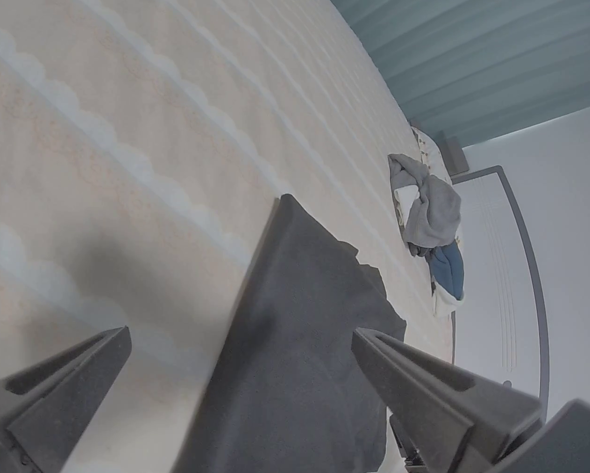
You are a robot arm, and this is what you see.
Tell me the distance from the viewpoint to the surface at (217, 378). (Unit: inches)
Close to 4.8 inches.
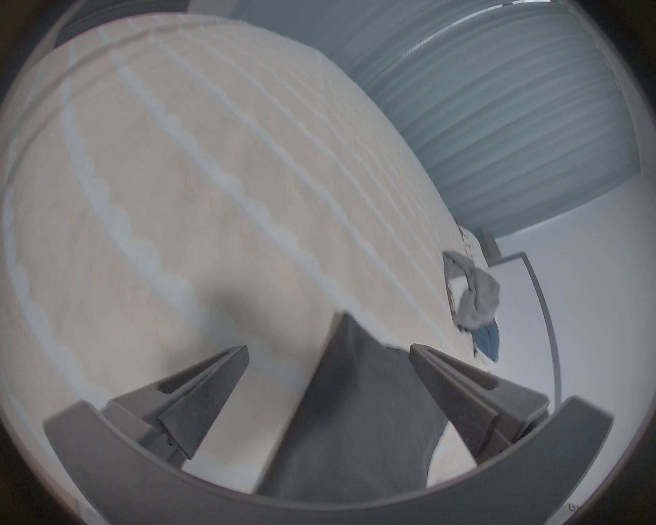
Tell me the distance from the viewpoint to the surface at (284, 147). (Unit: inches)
Close to 6.6 inches.
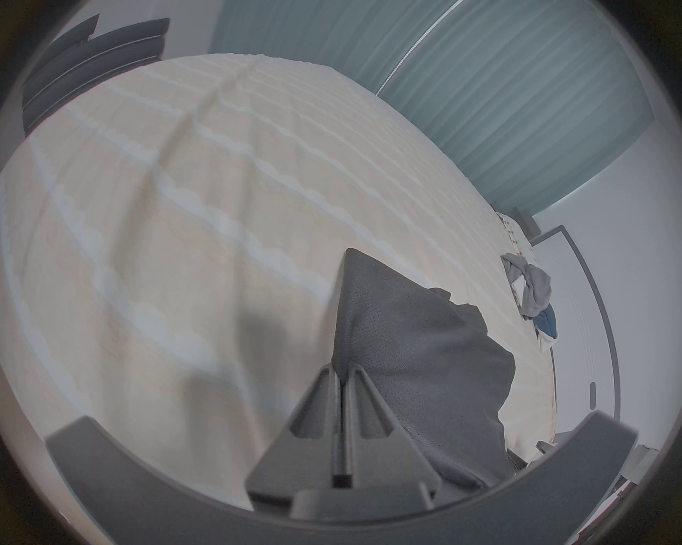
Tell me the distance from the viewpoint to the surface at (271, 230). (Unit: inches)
Close to 5.0 inches.
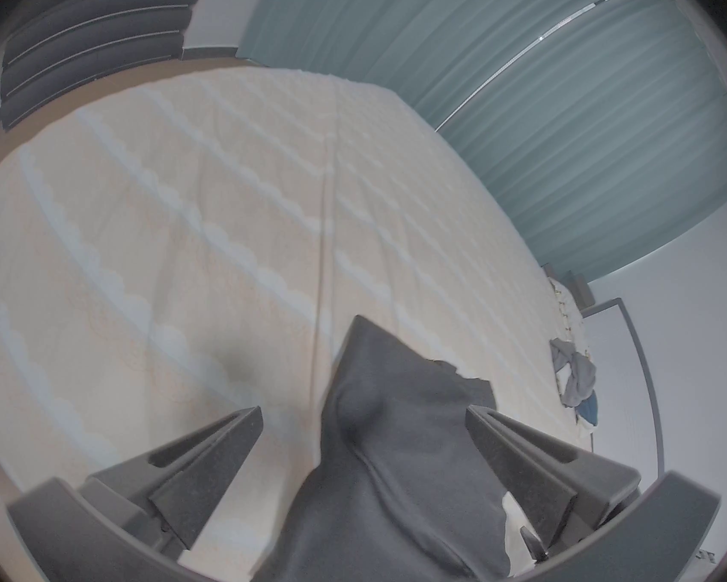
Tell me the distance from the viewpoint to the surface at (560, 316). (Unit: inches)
Close to 39.5 inches.
